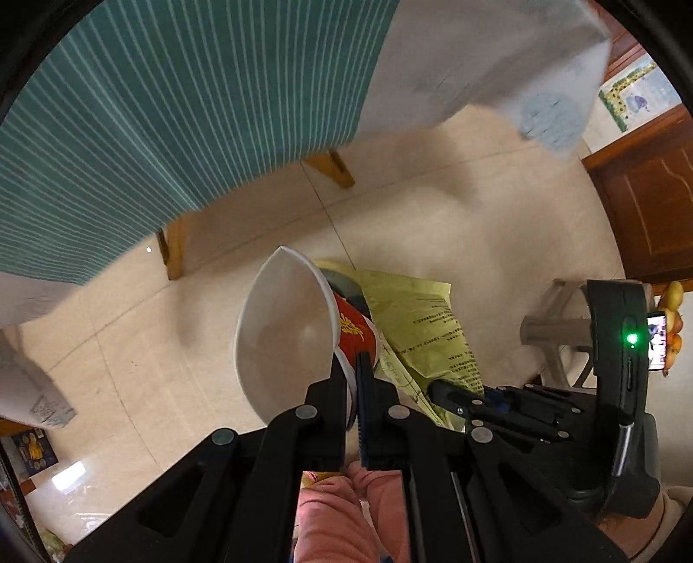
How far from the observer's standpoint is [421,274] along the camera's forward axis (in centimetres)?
67.1

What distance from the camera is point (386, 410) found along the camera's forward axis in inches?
3.25

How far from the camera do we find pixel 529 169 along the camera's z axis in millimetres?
799

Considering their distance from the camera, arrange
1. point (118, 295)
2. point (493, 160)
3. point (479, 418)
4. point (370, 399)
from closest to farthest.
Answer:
point (370, 399) → point (479, 418) → point (118, 295) → point (493, 160)

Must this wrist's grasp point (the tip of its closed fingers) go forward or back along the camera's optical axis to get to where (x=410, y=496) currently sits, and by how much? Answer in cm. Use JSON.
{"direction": "back", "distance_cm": 8.1}

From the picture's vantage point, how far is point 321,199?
643 millimetres

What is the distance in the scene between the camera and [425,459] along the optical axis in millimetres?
58

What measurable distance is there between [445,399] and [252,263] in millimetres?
554

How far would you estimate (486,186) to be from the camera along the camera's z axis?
740 millimetres

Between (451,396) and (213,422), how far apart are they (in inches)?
24.70

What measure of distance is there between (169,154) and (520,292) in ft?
2.994

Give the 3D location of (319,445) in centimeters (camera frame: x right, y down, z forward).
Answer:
(-0.8, 4.6, 7.1)

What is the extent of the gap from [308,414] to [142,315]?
69.2 cm

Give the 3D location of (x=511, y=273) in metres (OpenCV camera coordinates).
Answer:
(0.526, -0.065, 0.728)

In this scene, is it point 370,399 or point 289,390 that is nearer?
point 370,399

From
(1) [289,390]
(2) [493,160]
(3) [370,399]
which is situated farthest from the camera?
(2) [493,160]

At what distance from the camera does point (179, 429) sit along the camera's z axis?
53.3 centimetres

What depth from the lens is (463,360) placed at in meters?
0.171

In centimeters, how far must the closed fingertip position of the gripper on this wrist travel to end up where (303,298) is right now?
5.7

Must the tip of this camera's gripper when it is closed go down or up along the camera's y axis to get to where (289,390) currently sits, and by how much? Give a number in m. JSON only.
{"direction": "down", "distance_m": 0.029}

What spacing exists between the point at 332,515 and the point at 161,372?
1.715 feet

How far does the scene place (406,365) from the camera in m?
0.179

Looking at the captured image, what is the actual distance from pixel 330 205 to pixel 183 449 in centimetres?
76.4

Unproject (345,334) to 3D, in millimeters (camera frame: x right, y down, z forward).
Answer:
(0, 20, 126)

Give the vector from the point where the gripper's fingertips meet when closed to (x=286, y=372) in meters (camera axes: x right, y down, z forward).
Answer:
(-0.039, 0.018, 0.040)

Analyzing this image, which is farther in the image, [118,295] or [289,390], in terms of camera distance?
[118,295]

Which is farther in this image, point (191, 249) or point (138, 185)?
point (191, 249)
